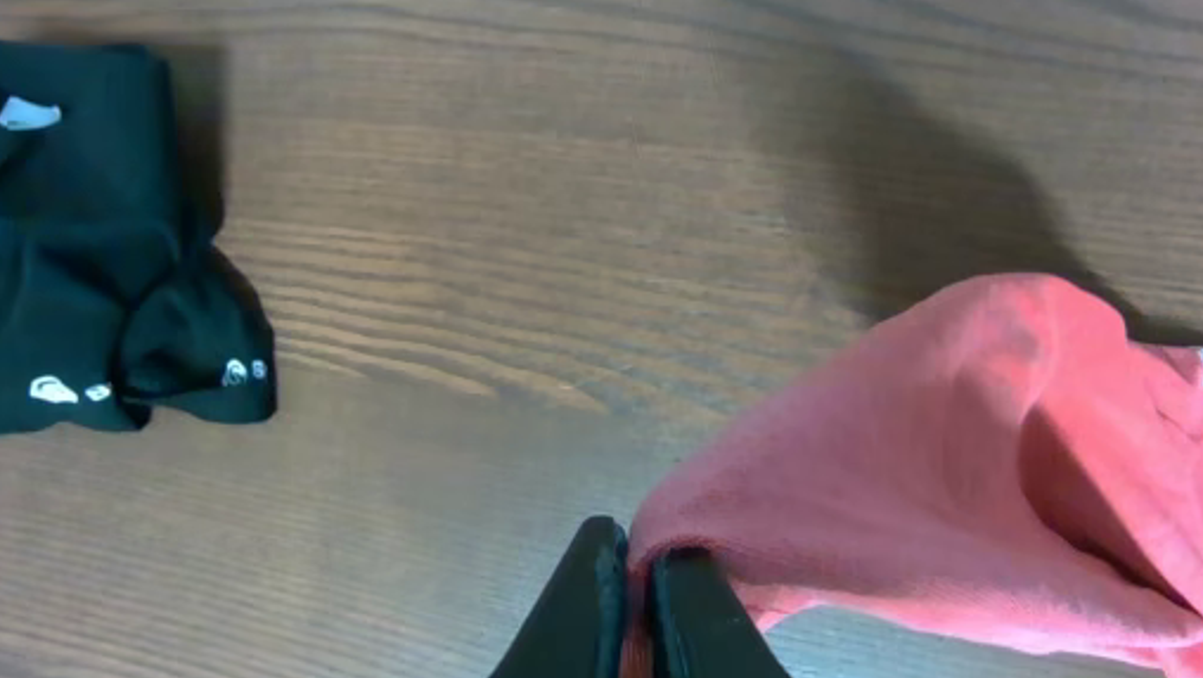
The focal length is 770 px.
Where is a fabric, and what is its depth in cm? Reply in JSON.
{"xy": [60, 316], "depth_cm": 38.3}
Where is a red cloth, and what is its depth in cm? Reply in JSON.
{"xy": [1028, 484], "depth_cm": 31.1}
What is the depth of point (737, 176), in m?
0.398
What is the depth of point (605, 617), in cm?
6.7
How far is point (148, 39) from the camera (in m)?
0.482
